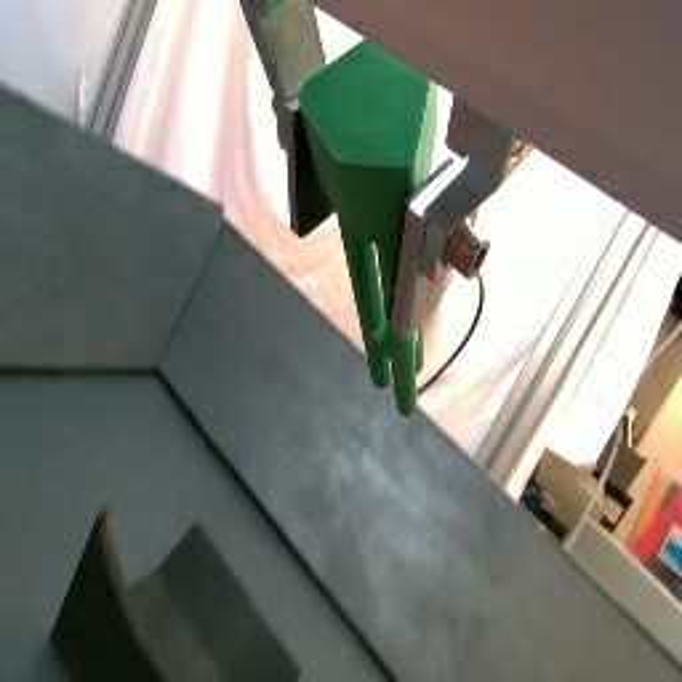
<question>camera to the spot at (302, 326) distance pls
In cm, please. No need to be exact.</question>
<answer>Approximately 57 cm</answer>
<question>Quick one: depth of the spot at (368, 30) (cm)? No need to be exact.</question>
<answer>Approximately 8 cm</answer>
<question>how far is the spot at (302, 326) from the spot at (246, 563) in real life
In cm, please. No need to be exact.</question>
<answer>Approximately 25 cm</answer>
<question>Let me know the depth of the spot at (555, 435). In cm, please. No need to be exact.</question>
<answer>Approximately 52 cm</answer>
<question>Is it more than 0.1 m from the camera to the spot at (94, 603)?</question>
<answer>Yes</answer>
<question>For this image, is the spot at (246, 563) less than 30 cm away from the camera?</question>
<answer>No</answer>
